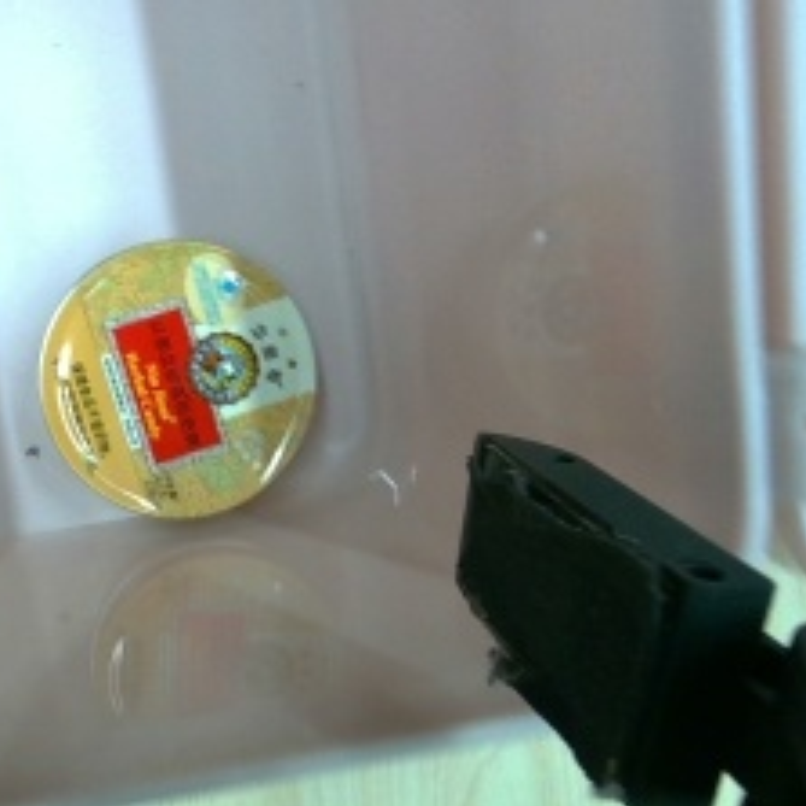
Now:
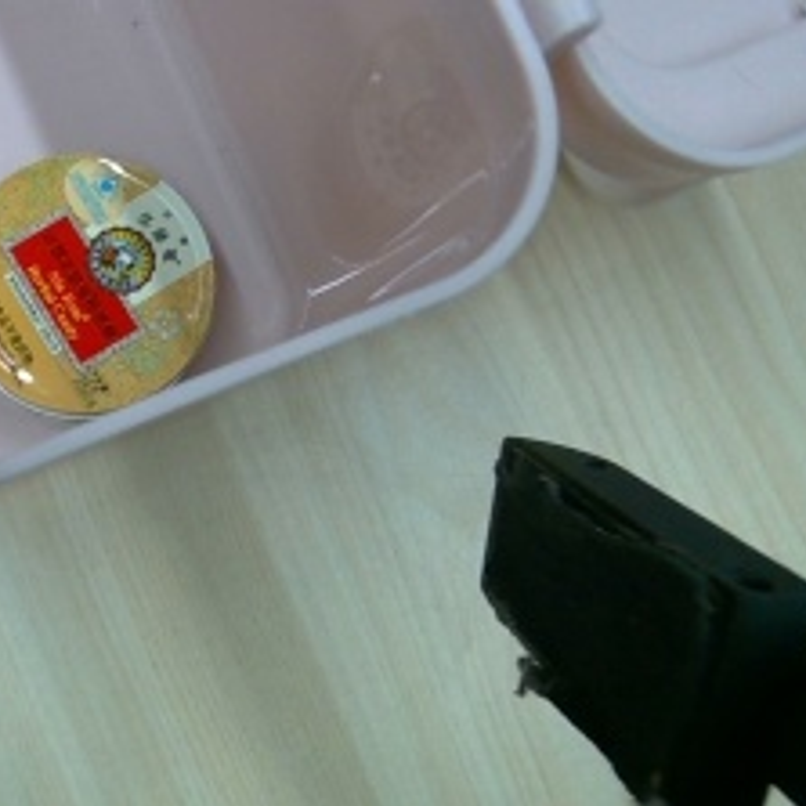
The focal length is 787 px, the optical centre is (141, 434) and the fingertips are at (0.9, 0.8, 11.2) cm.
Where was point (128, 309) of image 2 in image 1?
[217, 420]
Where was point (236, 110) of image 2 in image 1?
[380, 219]
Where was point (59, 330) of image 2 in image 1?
[142, 426]
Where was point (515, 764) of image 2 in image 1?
out of view
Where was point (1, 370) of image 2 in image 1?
[75, 450]
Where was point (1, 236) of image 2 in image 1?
[107, 314]
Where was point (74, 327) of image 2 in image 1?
[158, 425]
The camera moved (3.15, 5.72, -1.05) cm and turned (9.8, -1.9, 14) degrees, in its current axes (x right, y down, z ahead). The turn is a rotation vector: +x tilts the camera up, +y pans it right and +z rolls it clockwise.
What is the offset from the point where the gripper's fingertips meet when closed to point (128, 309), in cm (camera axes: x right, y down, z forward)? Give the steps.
In image 1: (217, 420)
Lens distortion: small
Corrected for the turn = (217, 420) rotated by (-9.8, 1.9, -14) degrees = (255, 533)
Shift in y = 533 - 309 = 224 px
Pixels from centre = 533 - 434 = 99 px
Depth = (focal length * move down - pixels from centre * move ahead) / shift = (787 * 5.72 - 99 * (-1.05)) / 224 = (4501.64 - (-103.95)) / 224 = 4605.59 / 224 = 20.6 cm
Right of the camera = (x - centre x) * depth / focal length = (128 - 141) * 20.6 / 787 = -0.3 cm
Down from the camera = (y - centre y) * depth / focal length = (309 - 434) * 20.6 / 787 = -3.3 cm
From the fingertips = (right, down, depth) - fingertips = (-0.3, -3.3, 20.6) - (0.9, 0.8, 11.2) = (-1.2, -4.1, 9.4) cm
Is that point where the fingertips would close? no
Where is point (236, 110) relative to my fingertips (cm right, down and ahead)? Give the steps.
In image 1: (380, 219)
Lens distortion: small
Corrected for the turn = (380, 219) rotated by (-9.8, 1.9, -14) degrees = (358, 303)
Shift in y = 303 - 110 = 193 px
Pixels from centre = 303 - 434 = -131 px
Depth = (focal length * move down - pixels from centre * move ahead) / shift = (787 * 5.72 - (-131) * (-1.05)) / 193 = (4501.64 - 137.55) / 193 = 4364.09 / 193 = 22.6 cm
Right of the camera = (x - centre x) * depth / focal length = (236 - 141) * 22.6 / 787 = 2.7 cm
Down from the camera = (y - centre y) * depth / focal length = (110 - 434) * 22.6 / 787 = -9.3 cm
From the fingertips = (right, down, depth) - fingertips = (2.7, -9.3, 22.6) - (0.9, 0.8, 11.2) = (1.8, -10.1, 11.4) cm
Is that point where the fingertips would close? no
